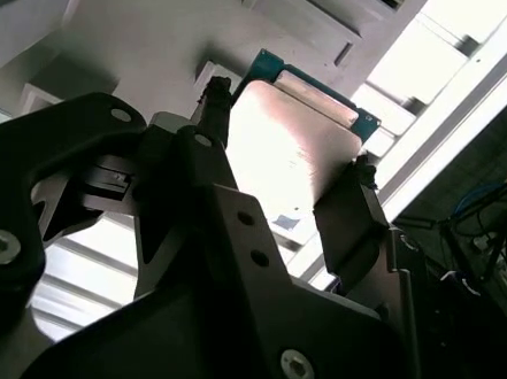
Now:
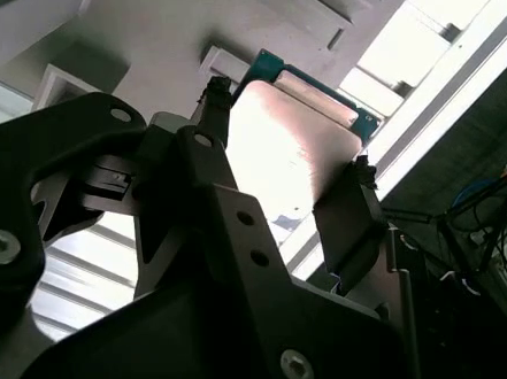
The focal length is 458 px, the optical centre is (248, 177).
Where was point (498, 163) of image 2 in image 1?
[502, 168]
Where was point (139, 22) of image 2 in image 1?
[128, 35]
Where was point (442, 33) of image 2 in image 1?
[458, 46]
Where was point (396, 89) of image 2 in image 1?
[407, 105]
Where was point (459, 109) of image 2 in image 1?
[475, 128]
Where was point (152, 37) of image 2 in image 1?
[142, 51]
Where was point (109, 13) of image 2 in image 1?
[95, 25]
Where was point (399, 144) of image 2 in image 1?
[410, 164]
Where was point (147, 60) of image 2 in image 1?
[137, 75]
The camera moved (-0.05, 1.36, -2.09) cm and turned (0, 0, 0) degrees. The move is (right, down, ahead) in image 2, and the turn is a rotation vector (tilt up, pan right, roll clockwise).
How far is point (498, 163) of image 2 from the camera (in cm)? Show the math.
Same point in image 1: (502, 168)
Lens distortion: small
Corrected for the turn = (502, 168) rotated by (0, 0, 0) degrees = (502, 168)
Shift in y = 168 - 163 = 5 px, too small to triangulate
Estimated depth: about 125.7 cm
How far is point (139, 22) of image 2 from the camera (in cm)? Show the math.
Same point in image 1: (128, 35)
Lens distortion: small
Corrected for the turn = (128, 35) rotated by (0, 0, 0) degrees = (128, 35)
Shift in y = 35 - 22 = 13 px
Pixels from centre = 35 - 177 = -142 px
Depth = (focal length * move down - pixels from centre * move ahead) / shift = (458 * 1.36 - (-142) * (-2.09)) / 13 = (622.88 - 296.78) / 13 = 326.1 / 13 = 25.1 cm
